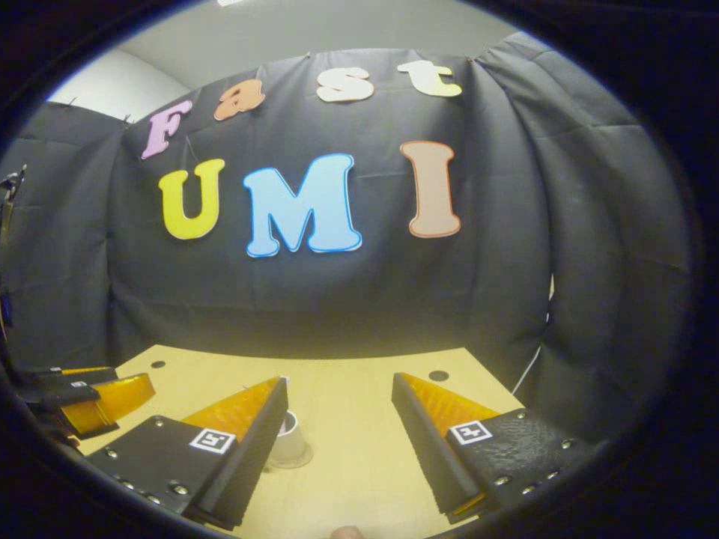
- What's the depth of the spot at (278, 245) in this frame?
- 65.1 centimetres
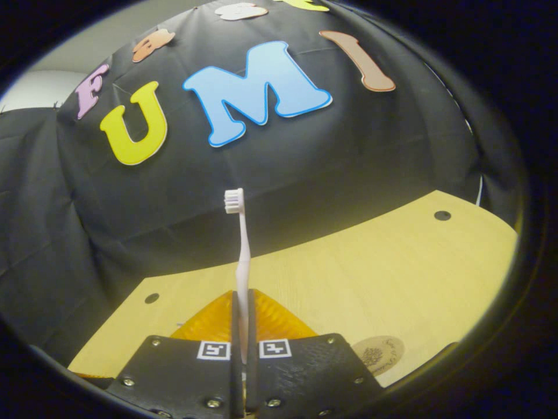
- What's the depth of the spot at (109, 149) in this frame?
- 43.3 centimetres
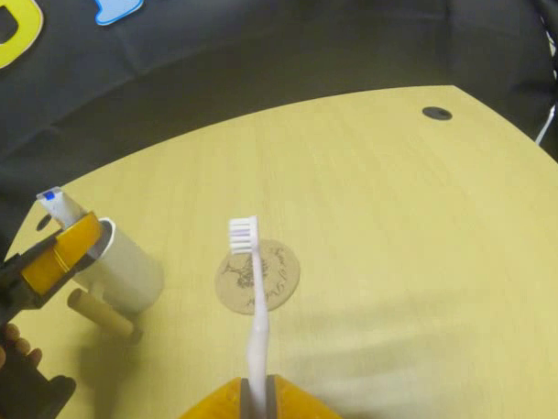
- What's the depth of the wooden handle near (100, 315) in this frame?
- 22.1 centimetres
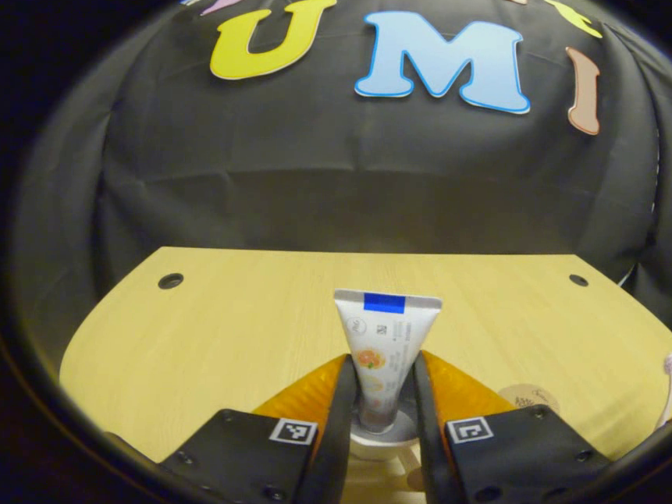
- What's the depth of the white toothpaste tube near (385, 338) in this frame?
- 10.7 centimetres
